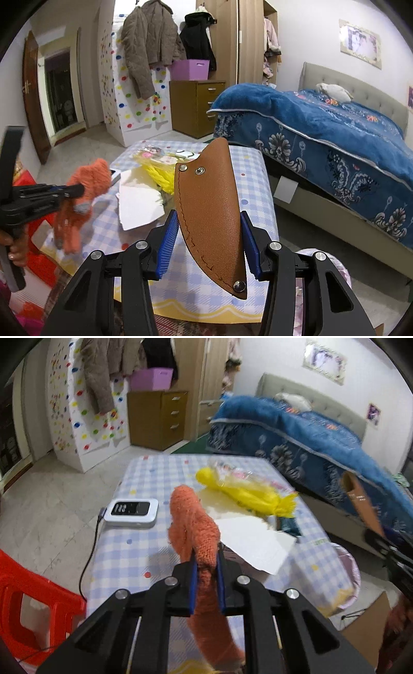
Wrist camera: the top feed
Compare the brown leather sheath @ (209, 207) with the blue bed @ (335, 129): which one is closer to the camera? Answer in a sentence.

The brown leather sheath is nearer.

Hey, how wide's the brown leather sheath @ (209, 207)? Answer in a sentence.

I'd say 4.3cm.

